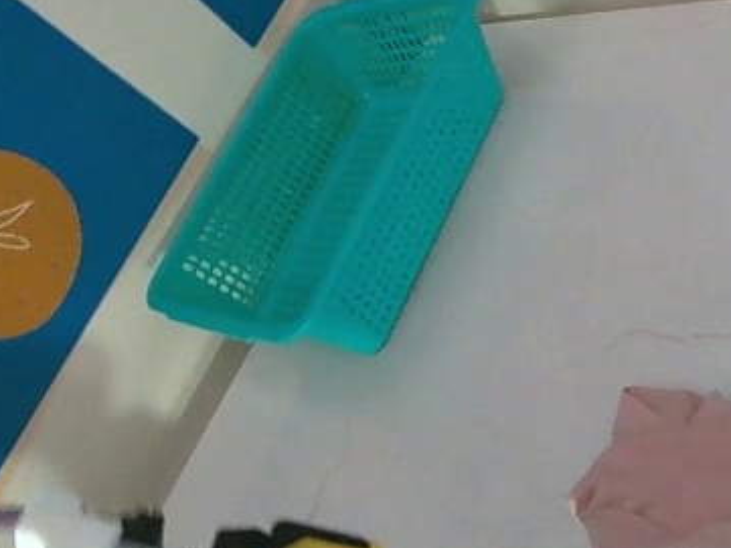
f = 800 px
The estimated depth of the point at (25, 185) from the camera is 730 mm.
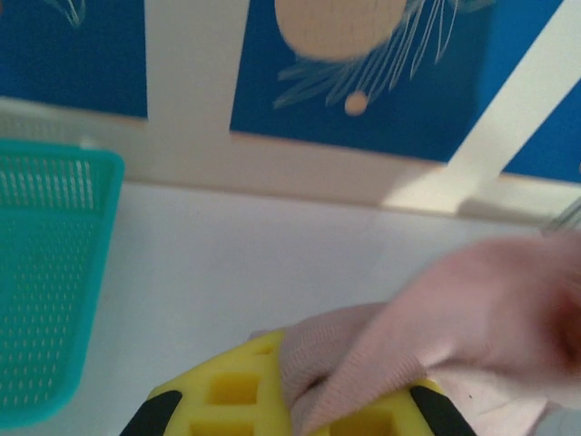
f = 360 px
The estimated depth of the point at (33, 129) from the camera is 529 mm.
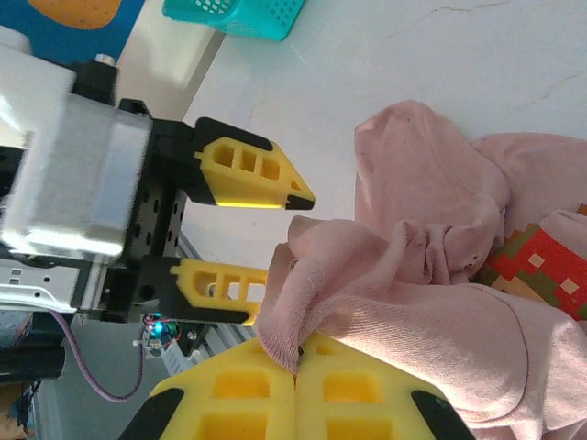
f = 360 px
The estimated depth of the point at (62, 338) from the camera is 780 mm.
